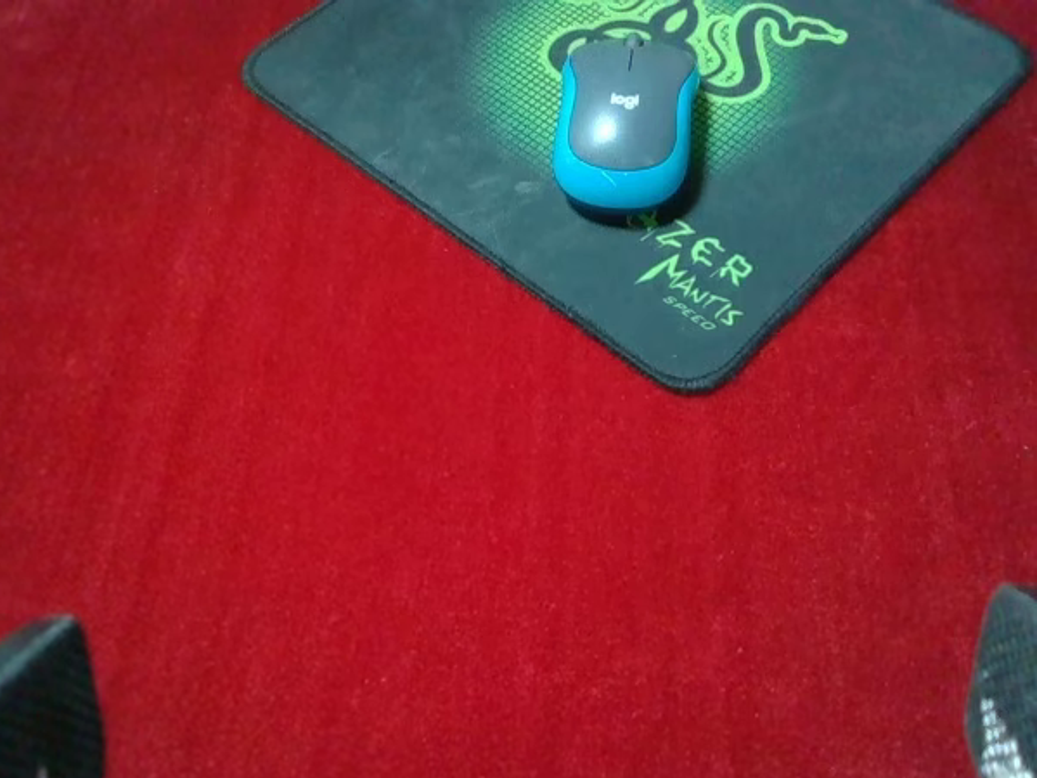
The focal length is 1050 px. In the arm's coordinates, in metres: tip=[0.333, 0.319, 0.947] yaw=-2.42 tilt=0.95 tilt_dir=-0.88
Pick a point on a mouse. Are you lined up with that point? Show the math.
Mouse: pixel (625, 122)
Going straight down, the gripper lands: below the picture
Gap right in the picture ≈ 0.059 m
Gap up in the picture ≈ 0.279 m
Picture right, in the arm's axes = (cos(yaw), sin(yaw)) = (cos(-2.42), sin(-2.42)) = (-0.751, -0.661)
Picture up, in the arm's axes = (-sin(yaw), cos(yaw)) = (0.661, -0.751)
Move = gap right · picture right + gap up · picture up = 0.059 · (-0.751, -0.661) + 0.279 · (0.661, -0.751) = (0.140, -0.249) m
New position = tip + move = (0.333, 0.319) + (0.140, -0.249) = (0.473, 0.070) m
Length of the move = √(0.140² + (-0.249)²) = 0.286 m
Lined up (within 0.02 m)? 0.286 ≥ 0.02, so no
